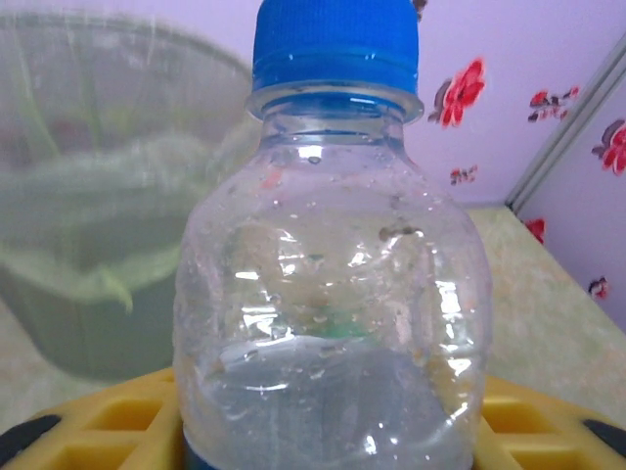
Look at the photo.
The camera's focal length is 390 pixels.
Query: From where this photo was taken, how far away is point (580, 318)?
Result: 63.3cm
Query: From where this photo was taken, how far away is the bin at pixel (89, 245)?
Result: 23.2cm
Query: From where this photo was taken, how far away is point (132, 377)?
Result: 40.5cm
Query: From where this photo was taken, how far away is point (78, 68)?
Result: 37.6cm
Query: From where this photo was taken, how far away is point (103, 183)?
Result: 19.7cm
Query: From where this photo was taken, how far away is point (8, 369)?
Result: 38.8cm
